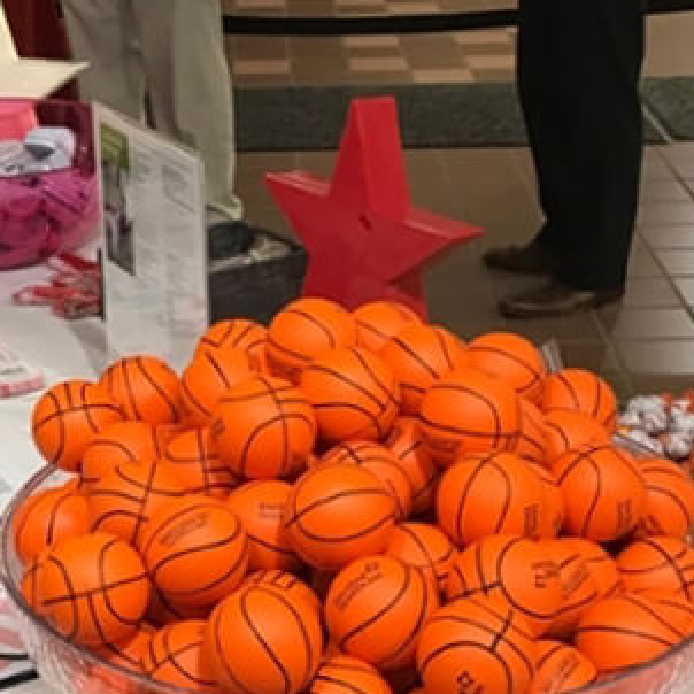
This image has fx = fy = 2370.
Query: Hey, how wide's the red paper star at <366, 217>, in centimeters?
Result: 14.7
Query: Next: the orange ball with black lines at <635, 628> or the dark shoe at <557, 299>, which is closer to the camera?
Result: orange ball with black lines
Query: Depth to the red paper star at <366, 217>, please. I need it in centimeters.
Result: 174.4
